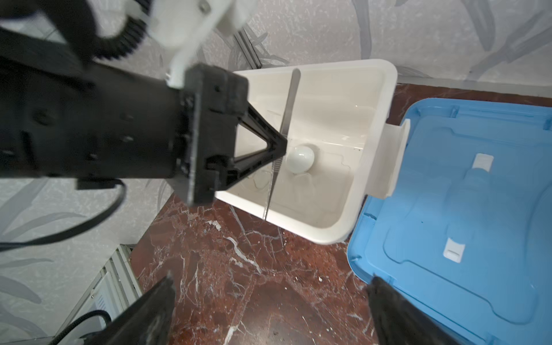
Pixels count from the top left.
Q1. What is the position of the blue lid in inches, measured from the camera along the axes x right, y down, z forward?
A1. (10.4, 3.5, 10.8)

